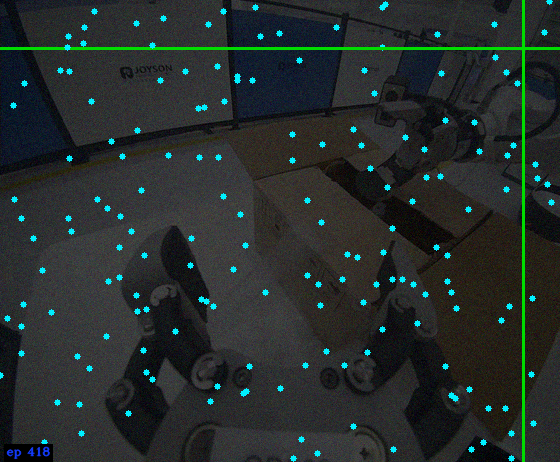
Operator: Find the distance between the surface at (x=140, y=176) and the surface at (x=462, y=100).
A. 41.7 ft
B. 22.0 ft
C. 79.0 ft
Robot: B
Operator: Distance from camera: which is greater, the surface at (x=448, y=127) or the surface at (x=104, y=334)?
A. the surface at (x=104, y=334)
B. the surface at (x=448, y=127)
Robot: A
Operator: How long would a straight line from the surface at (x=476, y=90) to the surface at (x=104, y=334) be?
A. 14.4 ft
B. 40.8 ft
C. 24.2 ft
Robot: C
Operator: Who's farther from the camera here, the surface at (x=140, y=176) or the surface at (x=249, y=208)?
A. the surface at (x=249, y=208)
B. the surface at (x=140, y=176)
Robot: B
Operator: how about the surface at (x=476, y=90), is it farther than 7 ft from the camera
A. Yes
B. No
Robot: A
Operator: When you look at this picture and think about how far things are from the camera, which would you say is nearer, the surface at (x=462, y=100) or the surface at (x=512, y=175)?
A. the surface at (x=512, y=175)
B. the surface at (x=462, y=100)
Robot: A
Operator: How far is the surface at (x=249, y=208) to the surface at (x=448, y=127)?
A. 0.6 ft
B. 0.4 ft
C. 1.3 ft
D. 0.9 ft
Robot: C
